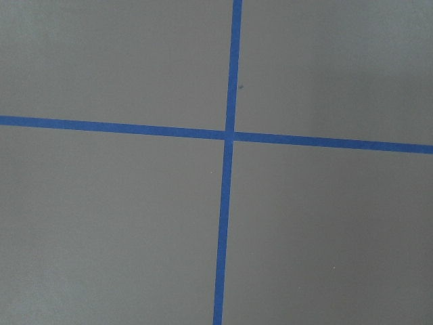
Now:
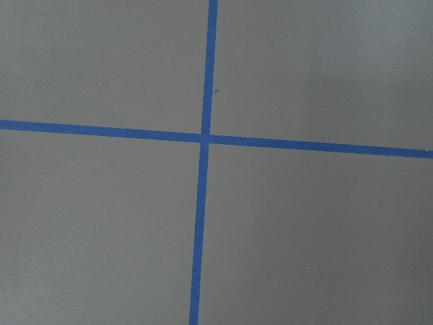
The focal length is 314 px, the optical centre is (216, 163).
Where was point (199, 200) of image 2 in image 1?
[223, 198]
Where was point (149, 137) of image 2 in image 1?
[173, 134]
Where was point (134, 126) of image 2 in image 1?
[158, 124]
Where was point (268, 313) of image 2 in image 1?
[292, 313]
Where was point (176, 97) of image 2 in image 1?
[200, 94]
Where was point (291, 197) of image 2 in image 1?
[317, 195]
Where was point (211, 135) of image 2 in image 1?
[235, 132]
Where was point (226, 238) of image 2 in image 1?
[250, 237]
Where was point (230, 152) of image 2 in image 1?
[255, 150]
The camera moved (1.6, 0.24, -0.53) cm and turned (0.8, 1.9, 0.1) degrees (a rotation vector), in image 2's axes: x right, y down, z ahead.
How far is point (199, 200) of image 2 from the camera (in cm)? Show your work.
Match in image 1: (223, 198)
Lens distortion: small
Without the rotation = (223, 198) rotated by (-0.8, -1.9, -0.1) degrees = (213, 202)
Parallax in x = 213 - 199 = 14 px
Pixels from centre = 213 - 216 = -3 px
Depth = (focal length · move right - pixels from centre · move ahead) / parallax = (314 · 1.6 - (-3) · (-0.53)) / 14 = (502.4 - 1.59) / 14 = 500.81 / 14 = 35.8 cm
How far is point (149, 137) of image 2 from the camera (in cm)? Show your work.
Match in image 1: (173, 134)
Lens distortion: small
Without the rotation = (173, 134) rotated by (-0.8, -1.9, -0.1) degrees = (162, 138)
Parallax in x = 162 - 149 = 13 px
Pixels from centre = 162 - 216 = -54 px
Depth = (focal length · move right - pixels from centre · move ahead) / parallax = (314 · 1.6 - (-54) · (-0.53)) / 13 = (502.4 - 28.62) / 13 = 473.78 / 13 = 36.4 cm
